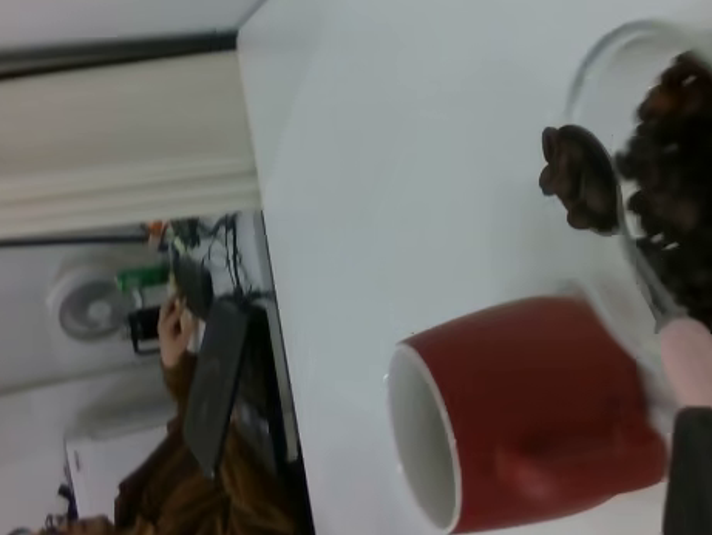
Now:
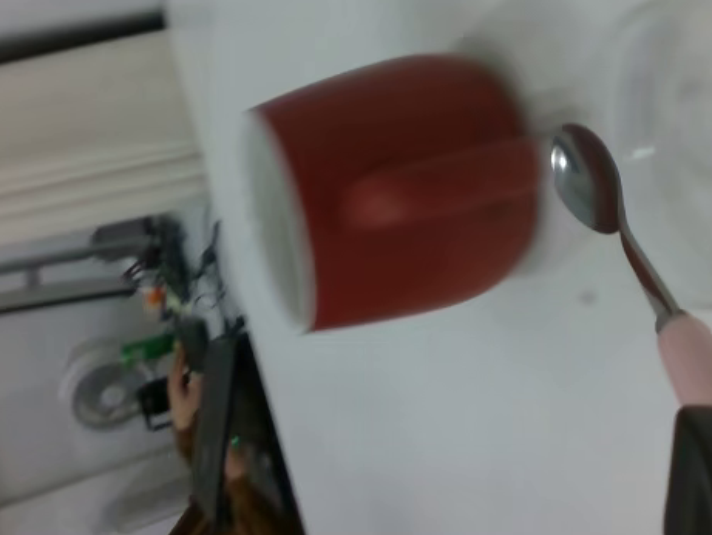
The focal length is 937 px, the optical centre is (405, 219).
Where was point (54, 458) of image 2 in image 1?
[35, 360]
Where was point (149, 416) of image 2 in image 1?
[136, 342]
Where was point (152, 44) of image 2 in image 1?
[225, 59]
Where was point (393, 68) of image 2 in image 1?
[537, 320]
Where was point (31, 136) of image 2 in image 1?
[104, 138]
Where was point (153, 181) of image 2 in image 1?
[211, 190]
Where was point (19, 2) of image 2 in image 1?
[112, 17]
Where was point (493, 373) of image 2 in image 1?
[561, 532]
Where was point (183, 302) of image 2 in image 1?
[187, 248]
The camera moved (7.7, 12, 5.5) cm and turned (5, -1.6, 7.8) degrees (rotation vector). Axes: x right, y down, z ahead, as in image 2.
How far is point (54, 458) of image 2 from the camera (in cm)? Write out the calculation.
In image 1: (35, 360)
Lens distortion: small
Without the rotation = (35, 360) rotated by (-5, 1.6, -7.8) degrees = (86, 491)
Disparity in y = 491 - 458 = 33 px
Pixels from centre = 491 - 219 = 272 px
Depth = (focal length * move down - pixels from centre * move ahead) / disparity = (937 * 12 - 272 * 5.5) / 33 = (11244 - 1496) / 33 = 9748 / 33 = 295.4 cm
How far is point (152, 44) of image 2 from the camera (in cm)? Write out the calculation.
In image 1: (225, 59)
Lens distortion: small
Without the rotation = (225, 59) rotated by (-5, 1.6, -7.8) degrees = (239, 166)
Disparity in y = 166 - 44 = 122 px
Pixels from centre = 166 - 219 = -53 px
Depth = (focal length * move down - pixels from centre * move ahead) / disparity = (937 * 12 - (-53) * 5.5) / 122 = (11244 - (-291.5)) / 122 = 11535.5 / 122 = 94.6 cm
